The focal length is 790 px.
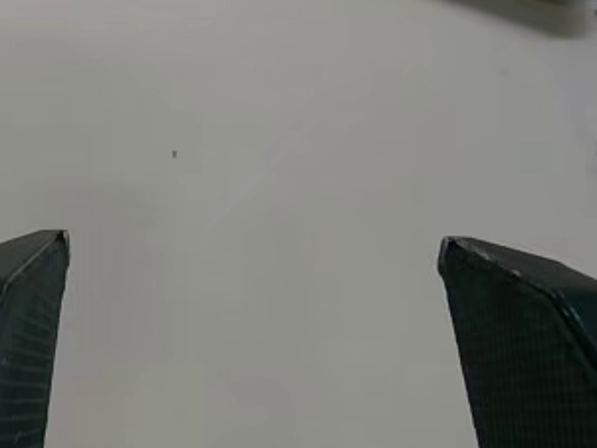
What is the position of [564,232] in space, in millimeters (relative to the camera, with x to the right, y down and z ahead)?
(64, 2, 198)

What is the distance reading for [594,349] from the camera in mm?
73

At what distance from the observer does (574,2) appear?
0.753 feet

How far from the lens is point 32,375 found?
3.17 inches

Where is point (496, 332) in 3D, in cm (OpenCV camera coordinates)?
(2.1, 1.2, 8.9)

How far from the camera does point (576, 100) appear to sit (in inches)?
8.53

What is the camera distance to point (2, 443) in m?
0.069

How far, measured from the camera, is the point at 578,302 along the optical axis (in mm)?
79

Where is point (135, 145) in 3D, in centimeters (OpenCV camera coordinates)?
(-3.6, -1.7, 17.0)

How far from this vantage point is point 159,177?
168mm

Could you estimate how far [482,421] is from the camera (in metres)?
0.093

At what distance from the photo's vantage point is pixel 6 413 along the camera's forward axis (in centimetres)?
7.0
